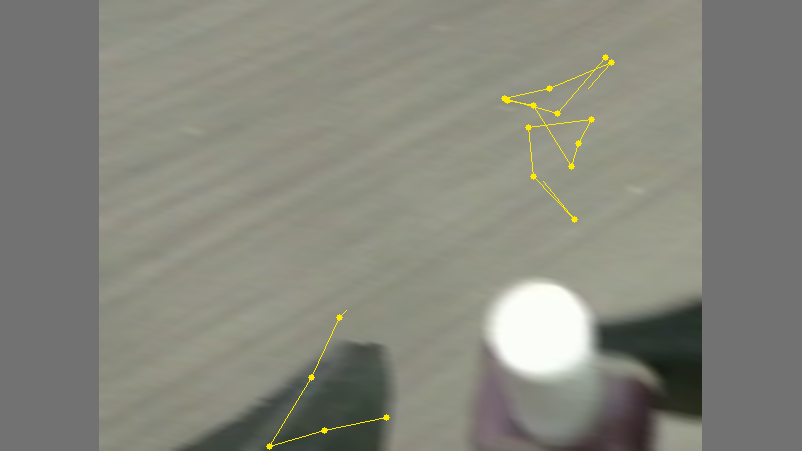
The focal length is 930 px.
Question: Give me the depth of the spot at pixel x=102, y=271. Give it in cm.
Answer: Around 49.5 cm.

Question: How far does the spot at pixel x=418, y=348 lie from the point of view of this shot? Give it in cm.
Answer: Around 50.1 cm.

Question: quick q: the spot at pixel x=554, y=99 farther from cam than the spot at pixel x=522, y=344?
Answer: Yes.

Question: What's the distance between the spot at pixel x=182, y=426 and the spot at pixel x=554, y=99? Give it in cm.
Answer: Around 27.8 cm.

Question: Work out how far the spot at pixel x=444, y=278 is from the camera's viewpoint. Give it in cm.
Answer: Around 51.6 cm.

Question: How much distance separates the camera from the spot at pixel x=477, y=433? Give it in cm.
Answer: Around 17.9 cm.

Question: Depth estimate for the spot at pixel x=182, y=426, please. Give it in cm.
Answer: Around 47.5 cm.

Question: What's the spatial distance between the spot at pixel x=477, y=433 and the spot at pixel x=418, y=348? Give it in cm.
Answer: Around 32.3 cm.

